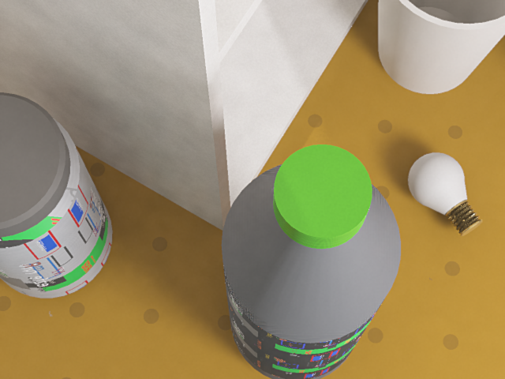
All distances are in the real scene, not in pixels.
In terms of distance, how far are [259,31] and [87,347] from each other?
0.638 ft

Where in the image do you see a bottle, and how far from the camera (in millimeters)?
[308,262], 314 millimeters

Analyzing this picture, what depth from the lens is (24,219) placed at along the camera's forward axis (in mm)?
379

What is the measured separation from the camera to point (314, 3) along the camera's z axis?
0.54 metres

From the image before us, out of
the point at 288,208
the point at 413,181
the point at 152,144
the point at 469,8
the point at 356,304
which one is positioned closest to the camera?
the point at 288,208

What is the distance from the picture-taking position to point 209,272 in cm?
49.7

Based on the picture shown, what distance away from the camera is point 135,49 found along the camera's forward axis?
0.34 meters

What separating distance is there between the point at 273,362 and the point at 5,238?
0.420ft

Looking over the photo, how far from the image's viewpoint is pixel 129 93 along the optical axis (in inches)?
15.23

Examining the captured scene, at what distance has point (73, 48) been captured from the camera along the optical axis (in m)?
0.38

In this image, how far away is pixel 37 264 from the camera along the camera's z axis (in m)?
0.42

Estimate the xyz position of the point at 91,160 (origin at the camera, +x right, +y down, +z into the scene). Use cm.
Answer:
(-8.7, -1.6, 51.7)

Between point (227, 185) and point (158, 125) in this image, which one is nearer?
point (158, 125)

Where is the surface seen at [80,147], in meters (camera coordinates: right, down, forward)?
(-0.092, -0.023, 0.516)

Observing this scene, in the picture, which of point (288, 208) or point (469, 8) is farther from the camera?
point (469, 8)

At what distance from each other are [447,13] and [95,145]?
0.21 meters

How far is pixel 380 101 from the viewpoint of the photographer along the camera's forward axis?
52.7 cm

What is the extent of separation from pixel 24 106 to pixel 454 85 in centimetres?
24.3
